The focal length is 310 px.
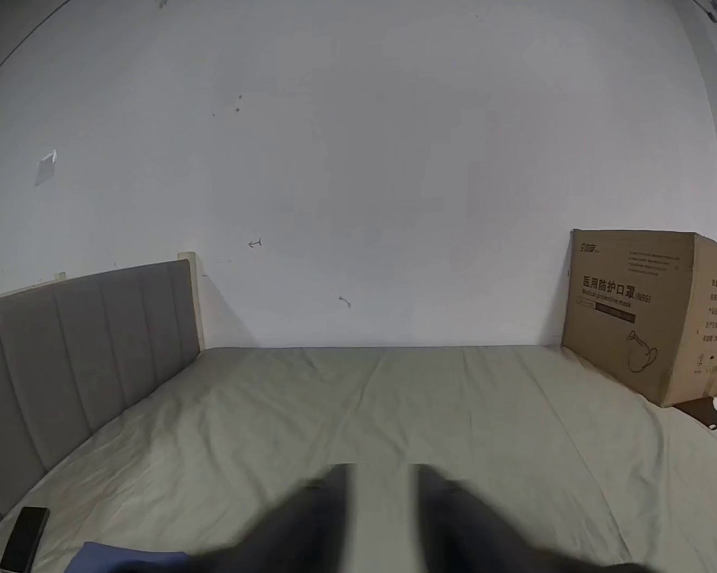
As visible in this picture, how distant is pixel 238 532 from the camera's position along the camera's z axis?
30.0cm

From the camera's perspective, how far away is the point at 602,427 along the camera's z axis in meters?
0.488

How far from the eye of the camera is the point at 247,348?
1.121 m

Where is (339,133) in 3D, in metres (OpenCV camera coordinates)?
(-0.076, -0.567, 1.058)

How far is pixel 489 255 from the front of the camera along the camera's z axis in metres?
1.103

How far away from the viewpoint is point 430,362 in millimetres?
945

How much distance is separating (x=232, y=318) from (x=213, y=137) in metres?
0.731

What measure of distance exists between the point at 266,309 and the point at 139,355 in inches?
20.13

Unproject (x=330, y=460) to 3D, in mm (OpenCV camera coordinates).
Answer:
(-52, 298, 470)

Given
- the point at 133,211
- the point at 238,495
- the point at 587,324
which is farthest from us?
the point at 133,211

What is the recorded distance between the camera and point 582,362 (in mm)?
895

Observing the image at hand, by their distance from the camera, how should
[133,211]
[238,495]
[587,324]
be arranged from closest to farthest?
[238,495], [587,324], [133,211]

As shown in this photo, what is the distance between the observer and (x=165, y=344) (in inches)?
33.89

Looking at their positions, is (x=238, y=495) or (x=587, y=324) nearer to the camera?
(x=238, y=495)

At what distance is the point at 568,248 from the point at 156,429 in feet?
4.956

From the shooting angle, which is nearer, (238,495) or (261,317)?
(238,495)

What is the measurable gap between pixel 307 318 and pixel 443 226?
612 mm

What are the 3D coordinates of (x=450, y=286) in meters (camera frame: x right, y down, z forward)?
(0.344, -0.005, 1.122)

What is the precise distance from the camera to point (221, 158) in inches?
42.27

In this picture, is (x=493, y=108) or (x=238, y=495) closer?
(x=238, y=495)

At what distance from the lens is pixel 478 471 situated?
42.0 centimetres

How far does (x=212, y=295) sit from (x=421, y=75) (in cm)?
117.3

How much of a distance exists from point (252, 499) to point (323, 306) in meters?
0.808
